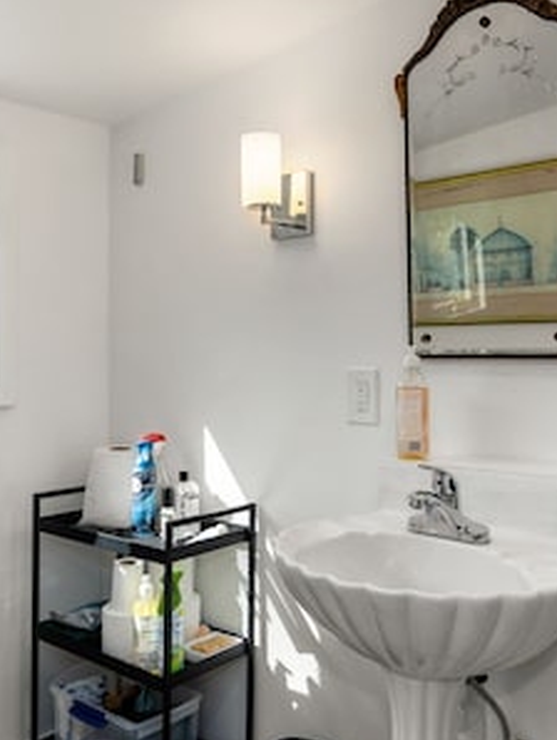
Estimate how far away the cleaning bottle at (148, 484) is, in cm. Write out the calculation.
Opposite edges: (150, 433), (146, 535)
Physical size: about 26.7 cm
Size in pixels = sqrt((150 - 146)^2 + (535 - 433)^2) = 102 px
Focal length: about 750 px
Distance from the camera = focal length * physical size / size in pixels = 750 * 26.7 / 102 = 196.3 cm
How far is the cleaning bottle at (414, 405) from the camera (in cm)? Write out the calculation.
Opposite edges: (412, 346), (411, 462)
Physical size: about 23.9 cm
Size in pixels = sqrt((412 - 411)^2 + (462 - 346)^2) = 116 px
Distance from the camera = focal length * physical size / size in pixels = 750 * 23.9 / 116 = 154.5 cm
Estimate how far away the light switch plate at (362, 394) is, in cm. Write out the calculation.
Opposite edges: (364, 368), (364, 426)
Physical size: about 13.5 cm
Size in pixels = 426 - 368 = 58 px
Distance from the camera = focal length * physical size / size in pixels = 750 * 13.5 / 58 = 174.6 cm
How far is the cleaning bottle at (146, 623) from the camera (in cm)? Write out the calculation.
Opposite edges: (147, 564), (147, 669)
Physical size: about 26.3 cm
Size in pixels = 669 - 564 = 105 px
Distance from the camera = focal length * physical size / size in pixels = 750 * 26.3 / 105 = 187.9 cm
